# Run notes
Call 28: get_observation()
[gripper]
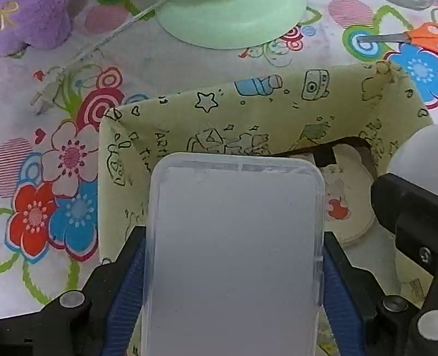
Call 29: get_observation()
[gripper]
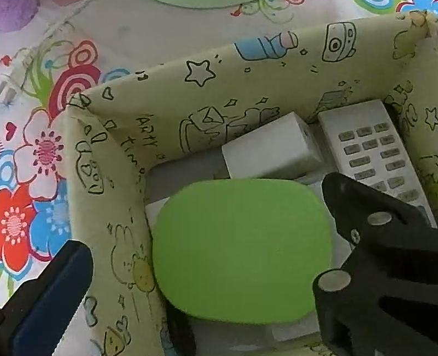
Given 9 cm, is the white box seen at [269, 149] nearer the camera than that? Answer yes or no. no
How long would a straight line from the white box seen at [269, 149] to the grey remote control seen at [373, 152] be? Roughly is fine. 6 cm
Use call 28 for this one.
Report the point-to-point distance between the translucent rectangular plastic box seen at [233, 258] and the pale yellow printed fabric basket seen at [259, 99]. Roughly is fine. 12 cm
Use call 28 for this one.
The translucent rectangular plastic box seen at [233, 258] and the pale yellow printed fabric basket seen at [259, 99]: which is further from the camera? the pale yellow printed fabric basket
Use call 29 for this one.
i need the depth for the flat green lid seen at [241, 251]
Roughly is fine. 16 cm
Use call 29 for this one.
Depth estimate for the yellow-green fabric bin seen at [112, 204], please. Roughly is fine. 15 cm
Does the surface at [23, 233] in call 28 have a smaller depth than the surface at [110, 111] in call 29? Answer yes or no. no
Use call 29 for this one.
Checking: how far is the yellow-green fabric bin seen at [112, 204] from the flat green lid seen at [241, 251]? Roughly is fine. 7 cm
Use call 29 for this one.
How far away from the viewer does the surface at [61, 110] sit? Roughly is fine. 25 cm
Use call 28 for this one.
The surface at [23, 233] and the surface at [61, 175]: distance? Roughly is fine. 7 cm
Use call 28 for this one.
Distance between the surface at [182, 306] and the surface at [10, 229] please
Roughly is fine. 25 cm
